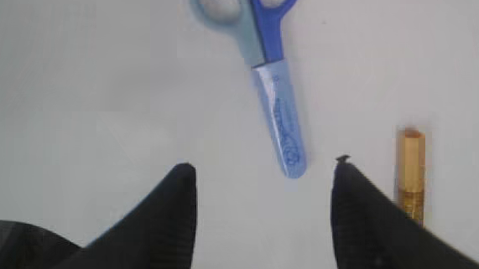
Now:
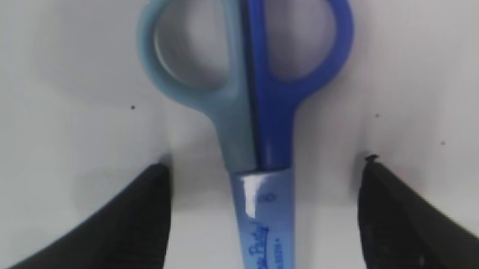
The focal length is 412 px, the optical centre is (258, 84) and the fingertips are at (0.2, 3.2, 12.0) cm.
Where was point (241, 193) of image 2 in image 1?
[259, 79]
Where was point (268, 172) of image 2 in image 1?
[273, 62]
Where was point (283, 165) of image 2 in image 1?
[280, 57]
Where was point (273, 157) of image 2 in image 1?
[273, 53]
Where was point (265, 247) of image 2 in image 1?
[280, 112]
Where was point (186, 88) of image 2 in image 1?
[218, 22]
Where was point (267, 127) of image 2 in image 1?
[266, 35]
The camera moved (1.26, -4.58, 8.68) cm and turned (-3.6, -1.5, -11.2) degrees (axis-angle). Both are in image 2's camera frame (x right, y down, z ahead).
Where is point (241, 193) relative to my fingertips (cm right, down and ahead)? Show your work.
Same point in image 1: (259, 79)
Lens distortion: small
With the camera's turn undone = (259, 79) rotated by (3.6, 1.5, 11.2) degrees = (273, 55)
Disparity in y = 55 − 193 = -138 px
Pixels from centre = 55 − 84 = -29 px
Depth = (focal length × move down − pixels from centre × move ahead) ÷ disparity = (412 × (-4.58) − (-29) × 8.68) ÷ (-138) = (-1886.96 − (-251.72)) ÷ (-138) = -1635.24 ÷ (-138) = 11.8 cm
Right of the camera = (x − centre x) × depth ÷ focal length = (241 − 258) × 11.8 ÷ 412 = -0.5 cm
Down from the camera = (y − centre y) × depth ÷ focal length = (193 − 84) × 11.8 ÷ 412 = 3.1 cm
From the fingertips = (right, down, depth) − fingertips = (-0.5, 3.1, 11.8) − (0.2, 3.2, 12.0) = (-0.7, -0.1, -0.2) cm
Would the fingertips close on that exact spot? yes
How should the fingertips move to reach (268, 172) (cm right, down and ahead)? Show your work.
Same point in image 1: (273, 62)
Lens distortion: small
With the camera's turn undone = (273, 62) rotated by (3.6, 1.5, 11.2) degrees = (290, 40)
Disparity in y = 40 − 172 = -132 px
Pixels from centre = 40 − 84 = -44 px
Depth = (focal length × move down − pixels from centre × move ahead) ÷ disparity = (412 × (-4.58) − (-44) × 8.68) ÷ (-132) = (-1886.96 − (-381.92)) ÷ (-132) = -1505.04 ÷ (-132) = 11.4 cm
Right of the camera = (x − centre x) × depth ÷ focal length = (268 − 258) × 11.4 ÷ 412 = 0.3 cm
Down from the camera = (y − centre y) × depth ÷ focal length = (172 − 84) × 11.4 ÷ 412 = 2.4 cm
From the fingertips = (right, down, depth) − fingertips = (0.3, 2.4, 11.4) − (0.2, 3.2, 12.0) = (0.1, -0.8, -0.6) cm
Would the fingertips close on that exact spot? yes
